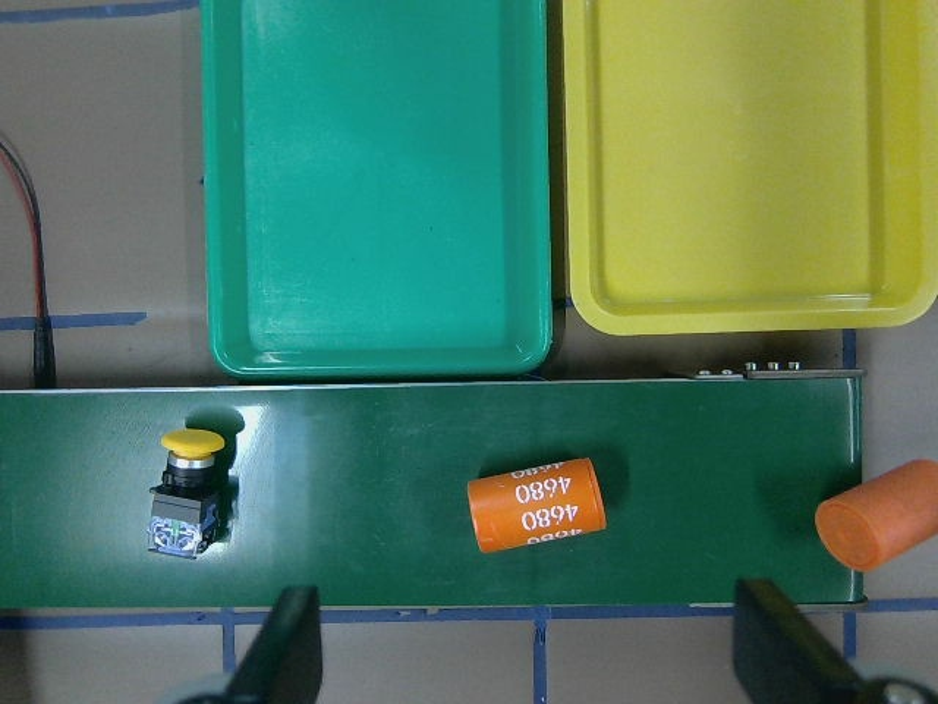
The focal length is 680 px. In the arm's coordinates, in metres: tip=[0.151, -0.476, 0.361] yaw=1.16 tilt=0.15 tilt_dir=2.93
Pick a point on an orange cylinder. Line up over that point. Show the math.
Orange cylinder: at (551, 502)
Going straight down, the gripper lands at: (505, 453)
Error right in the image ≈ 0.028 m
Error up in the image ≈ -0.029 m
Image right, in the arm's axes = (cos(yaw), sin(yaw)) = (cos(1.16), sin(1.16)) = (0.399, 0.917)
Image up, in the arm's axes = (-sin(yaw), cos(yaw)) = (-0.917, 0.399)
Move = error right · image right + error up · image up = 0.028 · (0.399, 0.917) + (-0.029) · (-0.917, 0.399) = (0.038, 0.014) m
New position = tip + move = (0.151, -0.476) + (0.038, 0.014) = (0.189, -0.462) m
Length of the move = √(0.038² + 0.014²) = 0.040 m
Lined up already (within 0.02 m)? 0.040 ≥ 0.02, so no
